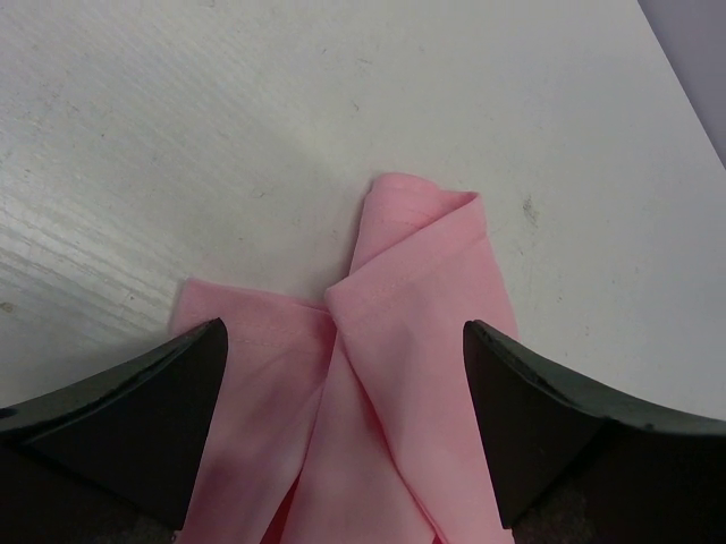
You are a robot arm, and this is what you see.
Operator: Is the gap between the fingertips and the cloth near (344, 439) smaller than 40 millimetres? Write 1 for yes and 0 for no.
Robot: 0
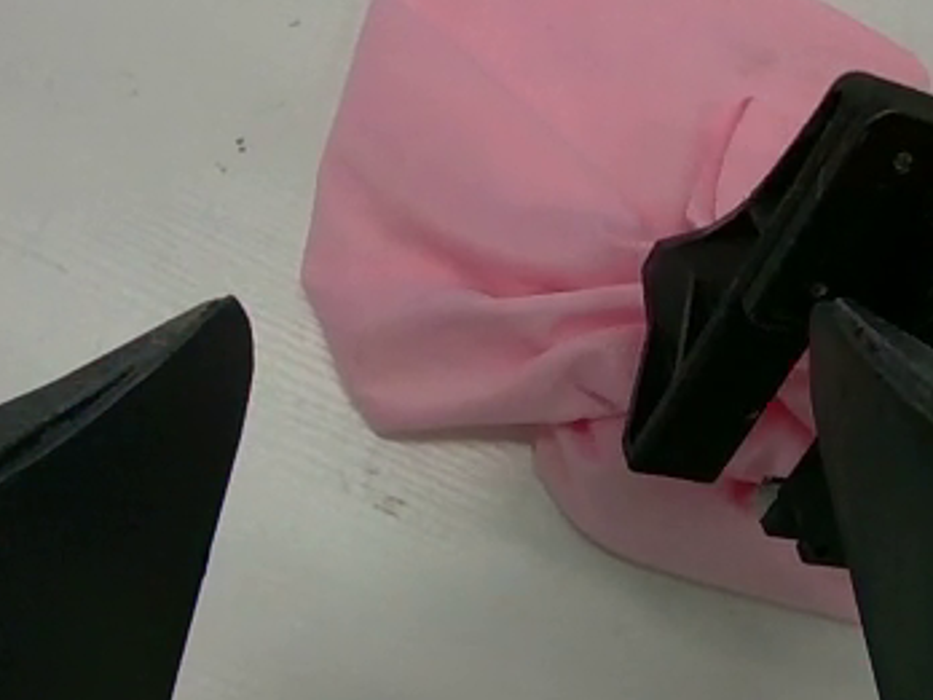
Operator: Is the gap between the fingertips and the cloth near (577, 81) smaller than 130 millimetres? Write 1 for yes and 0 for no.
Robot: 0
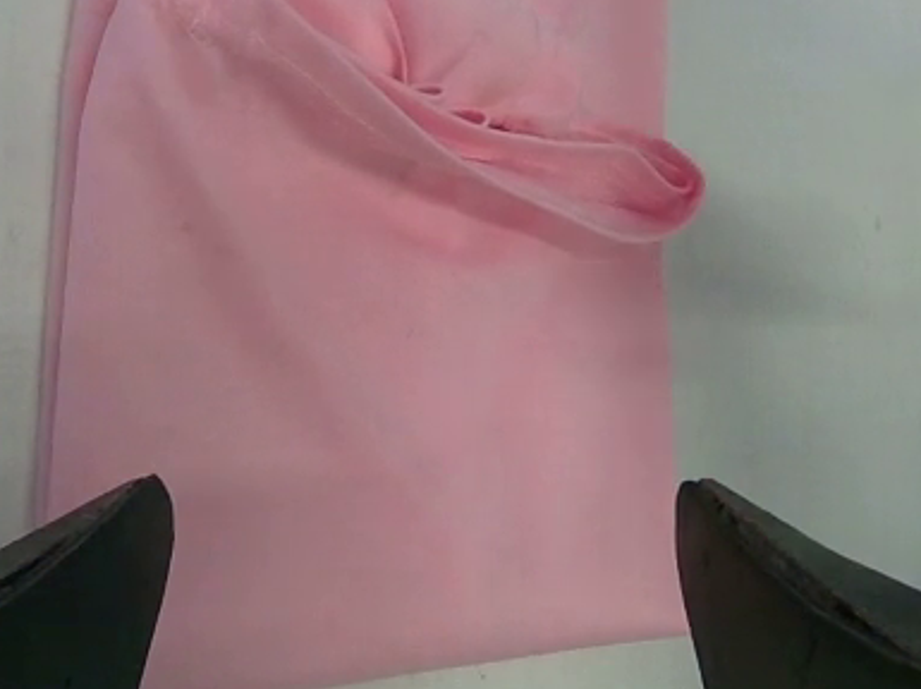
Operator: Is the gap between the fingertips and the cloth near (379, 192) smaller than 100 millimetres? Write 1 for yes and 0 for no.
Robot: 0
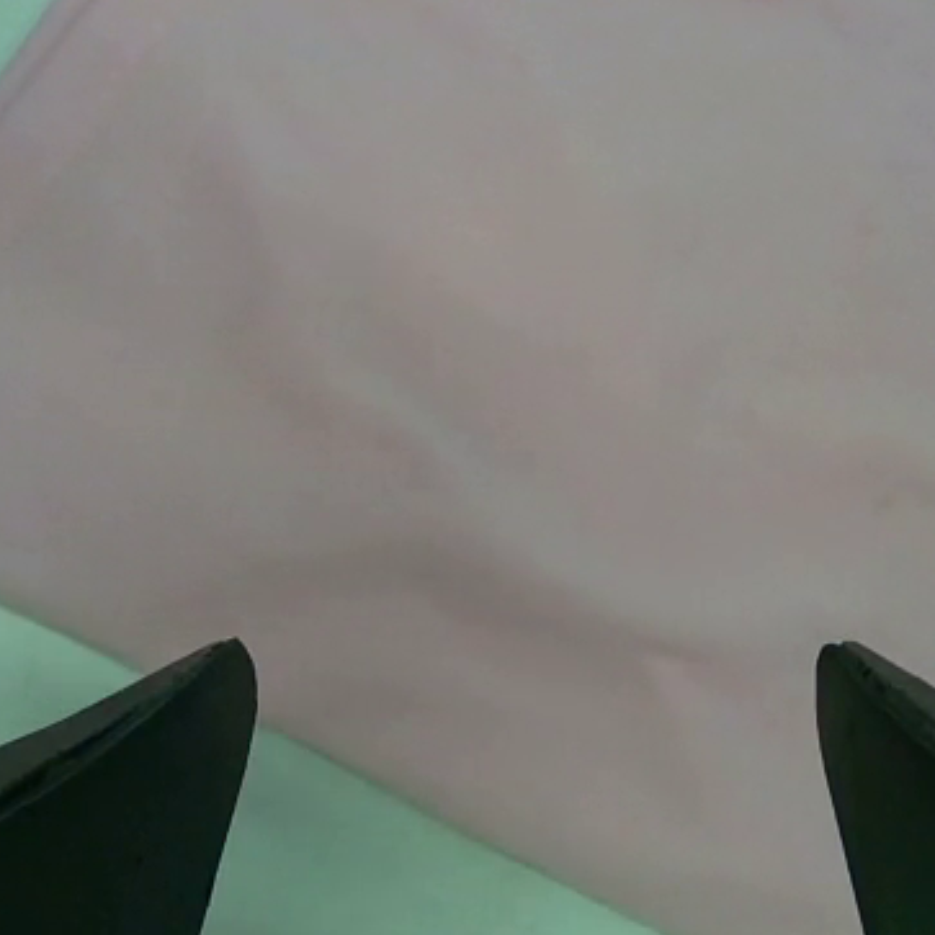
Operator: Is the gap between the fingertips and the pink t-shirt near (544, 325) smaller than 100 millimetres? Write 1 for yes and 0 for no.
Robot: 0
